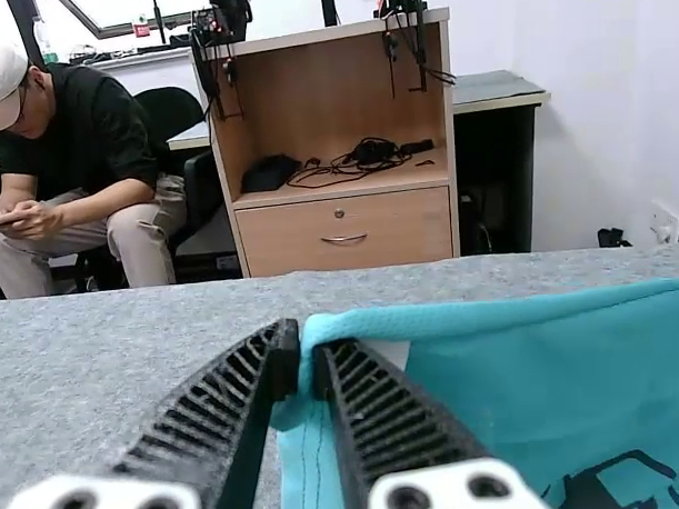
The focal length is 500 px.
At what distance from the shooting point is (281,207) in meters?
1.297

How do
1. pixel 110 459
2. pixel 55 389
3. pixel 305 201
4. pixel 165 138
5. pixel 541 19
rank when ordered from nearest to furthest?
pixel 110 459 < pixel 55 389 < pixel 305 201 < pixel 541 19 < pixel 165 138

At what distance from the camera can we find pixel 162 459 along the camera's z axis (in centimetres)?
8.1

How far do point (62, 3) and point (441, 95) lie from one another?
204.9 centimetres

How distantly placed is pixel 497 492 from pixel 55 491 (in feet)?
0.207

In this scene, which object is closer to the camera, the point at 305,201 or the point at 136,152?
the point at 305,201

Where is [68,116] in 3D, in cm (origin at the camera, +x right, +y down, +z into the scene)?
(-86.6, -44.2, 158.3)

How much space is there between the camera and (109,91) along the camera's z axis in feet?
5.314

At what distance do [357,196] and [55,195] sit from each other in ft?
3.727

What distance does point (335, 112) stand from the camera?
141.1cm

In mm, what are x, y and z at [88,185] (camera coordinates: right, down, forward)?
(-869, -240, 1721)

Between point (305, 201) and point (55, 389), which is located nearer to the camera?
point (55, 389)

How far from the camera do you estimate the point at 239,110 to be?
1.386 meters

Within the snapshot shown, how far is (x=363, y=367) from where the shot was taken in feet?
0.359

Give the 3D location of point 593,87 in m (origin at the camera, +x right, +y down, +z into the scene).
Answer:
(0.663, -0.436, 1.340)

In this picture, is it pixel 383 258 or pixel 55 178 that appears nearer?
pixel 383 258

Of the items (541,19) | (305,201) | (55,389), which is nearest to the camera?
(55,389)

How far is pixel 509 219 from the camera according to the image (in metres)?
1.563

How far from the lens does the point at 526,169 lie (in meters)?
1.450

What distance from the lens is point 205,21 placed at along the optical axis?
113.9 cm

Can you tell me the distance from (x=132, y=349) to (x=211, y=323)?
7.9cm

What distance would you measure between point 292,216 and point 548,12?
97.6 centimetres
